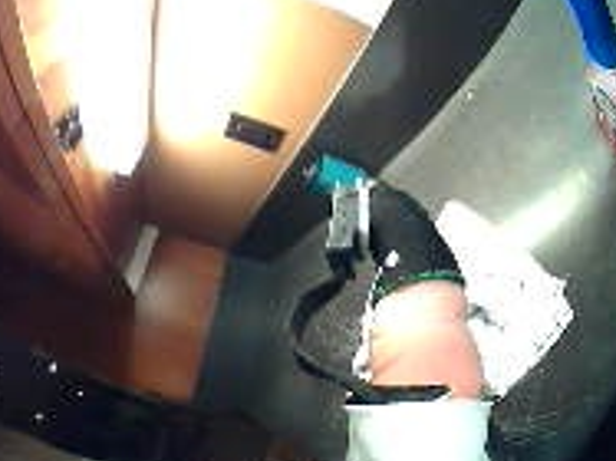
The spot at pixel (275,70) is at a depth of 397 mm.
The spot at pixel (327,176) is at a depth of 534 mm.
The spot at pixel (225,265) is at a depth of 1091 mm.
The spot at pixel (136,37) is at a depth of 259 mm.
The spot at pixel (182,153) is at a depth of 585 mm.
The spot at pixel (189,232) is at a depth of 998 mm.
